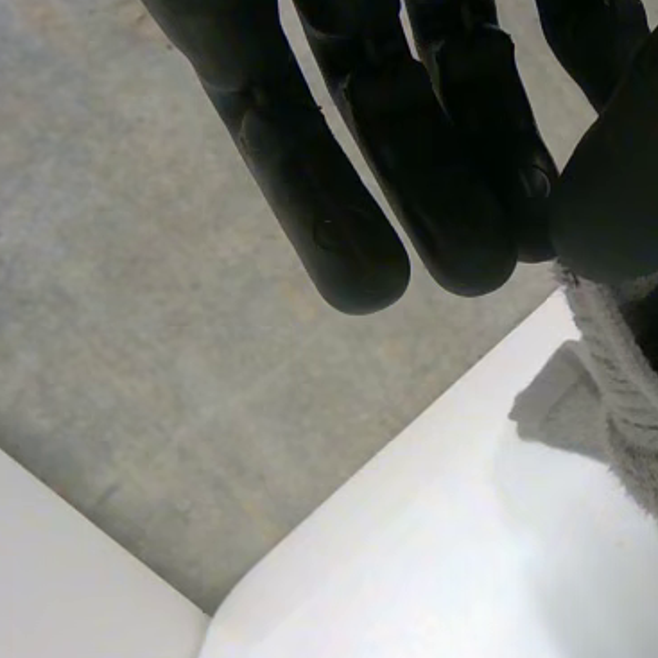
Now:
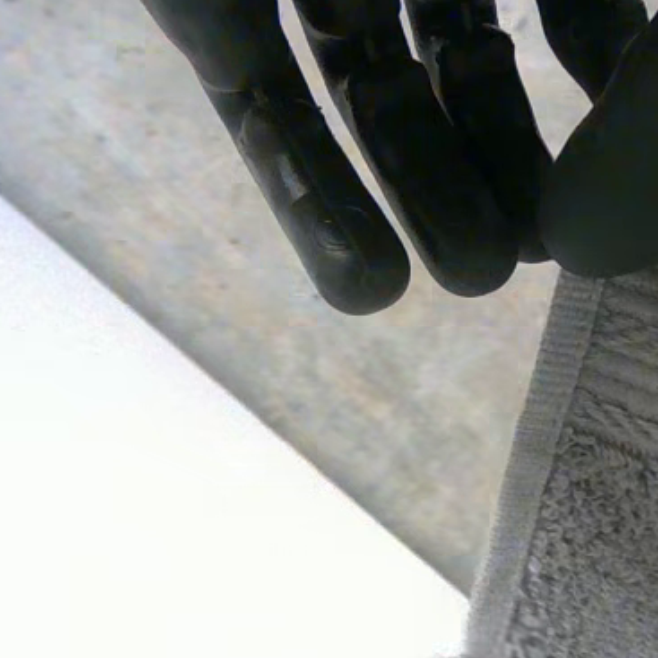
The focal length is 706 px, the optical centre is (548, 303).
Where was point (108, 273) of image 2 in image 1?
out of view
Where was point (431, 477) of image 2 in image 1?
[8, 342]
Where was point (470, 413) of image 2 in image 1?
[67, 273]
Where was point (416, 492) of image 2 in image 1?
out of view
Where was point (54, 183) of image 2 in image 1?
out of view
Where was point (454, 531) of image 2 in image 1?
[34, 407]
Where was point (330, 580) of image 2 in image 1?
out of view
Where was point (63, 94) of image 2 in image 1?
out of view
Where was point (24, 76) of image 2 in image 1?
out of view
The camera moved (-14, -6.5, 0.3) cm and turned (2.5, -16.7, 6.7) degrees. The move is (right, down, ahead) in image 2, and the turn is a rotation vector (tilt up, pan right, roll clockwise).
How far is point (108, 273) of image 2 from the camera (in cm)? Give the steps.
In image 1: out of view, so can't triangulate
Depth ~ 65.0 cm
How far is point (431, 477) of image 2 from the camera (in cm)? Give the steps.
In image 1: (8, 342)
Lens distortion: too large to triangulate
Depth ~ 66.6 cm
